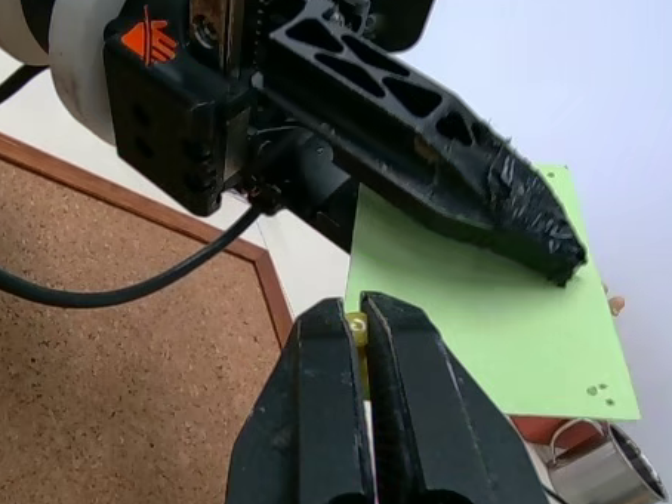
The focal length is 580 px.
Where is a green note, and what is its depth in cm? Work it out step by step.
Position in the image: (536, 341)
Opposite edges: (349, 276), (622, 352)
Size in pixels = √((622 - 349)² + (352 - 276)²) = 283 px
Physical size ≈ 5.7 cm
Distance = focal length × physical size / size in pixels = 580 × 5.7 / 283 = 11.7 cm
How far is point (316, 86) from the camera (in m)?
0.119
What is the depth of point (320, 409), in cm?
6.8
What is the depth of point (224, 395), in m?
0.268
